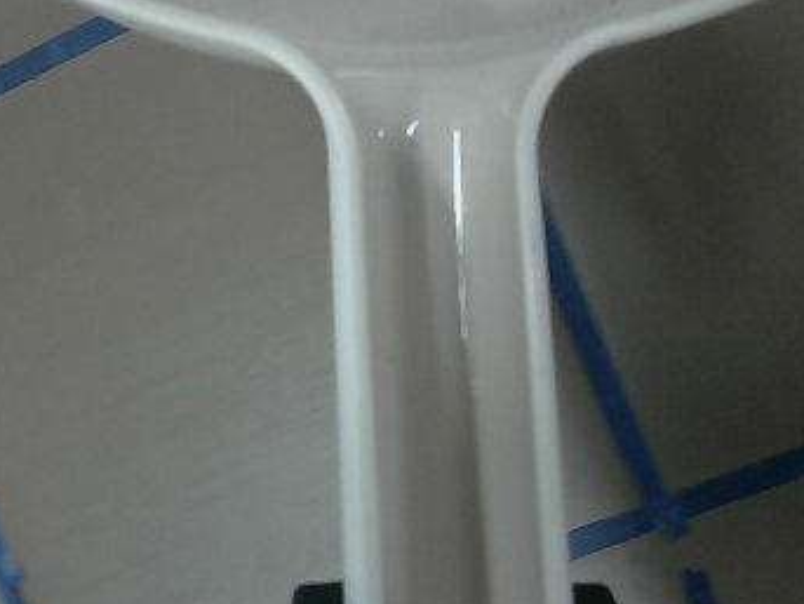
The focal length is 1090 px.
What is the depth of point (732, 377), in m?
0.375
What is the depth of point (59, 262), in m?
0.411
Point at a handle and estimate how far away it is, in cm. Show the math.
Position in the image: (452, 529)
Opposite edges: (342, 453), (556, 441)
Apparent size = √((556 - 342)² + (453 - 441)²) = 214 px
True size ≈ 2.9 cm
Depth = focal length × true size / apparent size = 1090 × 2.9 / 214 = 14.8 cm
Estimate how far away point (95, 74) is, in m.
0.404
